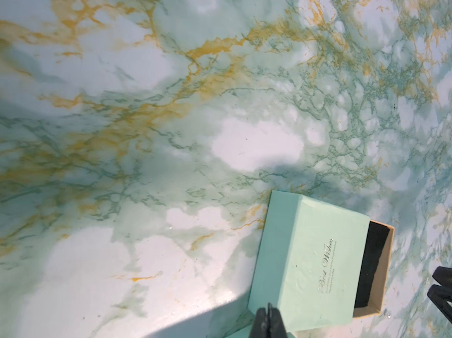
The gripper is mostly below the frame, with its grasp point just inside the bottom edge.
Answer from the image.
Operator: How far away is the mint jewelry box at (325, 249) from the hand's fingertips? [mm] Answer in a sentence.
Robot: Measured at the fingertips, my distance to the mint jewelry box at (325, 249) is 104 millimetres.
